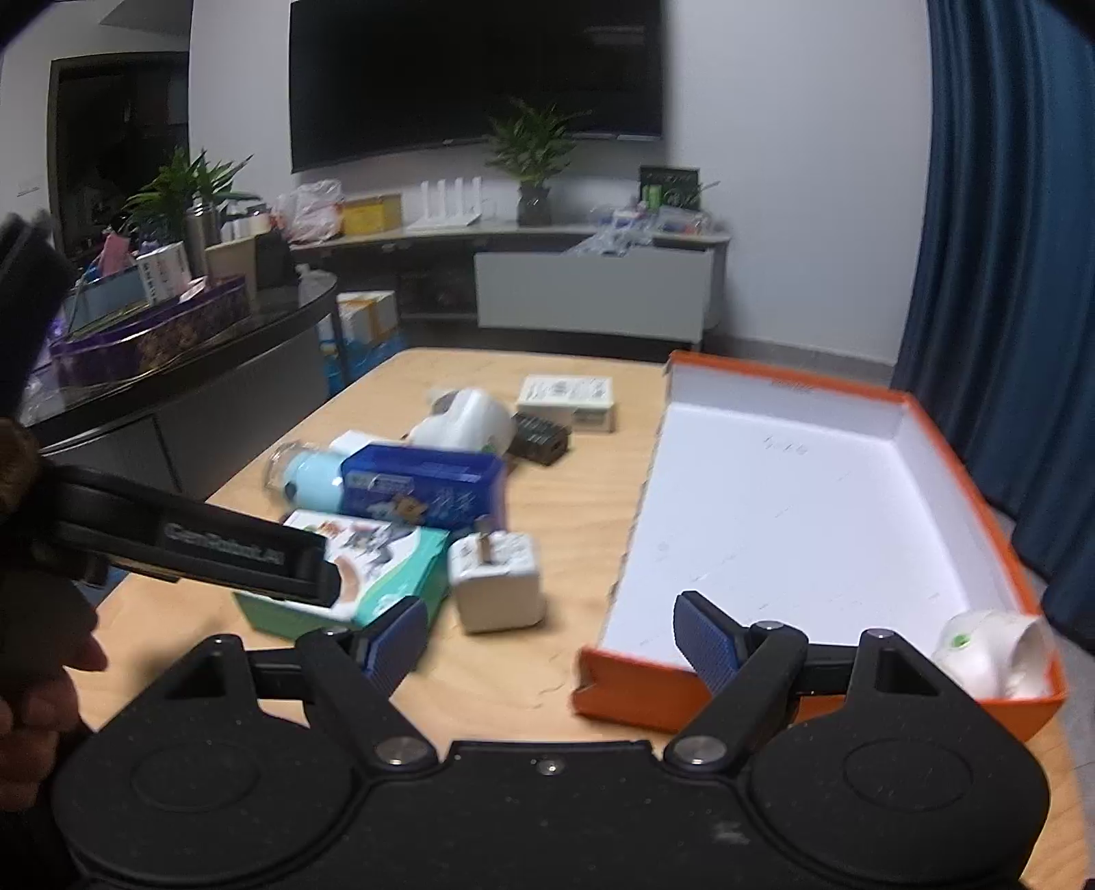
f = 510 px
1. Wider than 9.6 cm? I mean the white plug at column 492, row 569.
no
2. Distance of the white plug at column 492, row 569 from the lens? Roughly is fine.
22 cm
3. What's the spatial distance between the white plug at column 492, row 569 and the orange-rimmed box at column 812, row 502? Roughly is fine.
23 cm
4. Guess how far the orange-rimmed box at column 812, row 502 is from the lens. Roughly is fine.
33 cm
